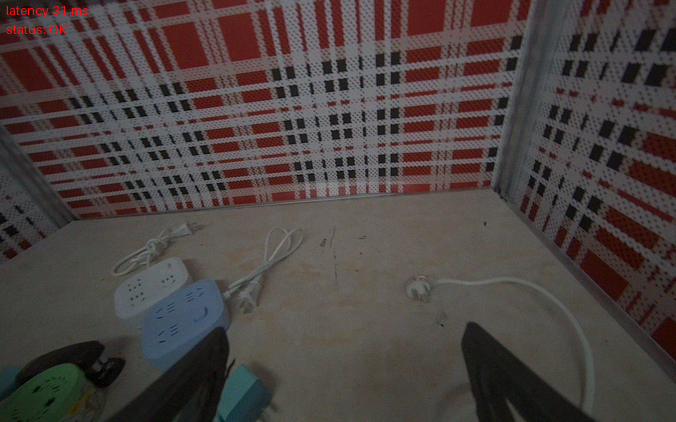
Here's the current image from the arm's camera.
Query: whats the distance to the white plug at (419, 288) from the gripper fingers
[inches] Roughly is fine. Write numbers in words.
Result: Ten inches.
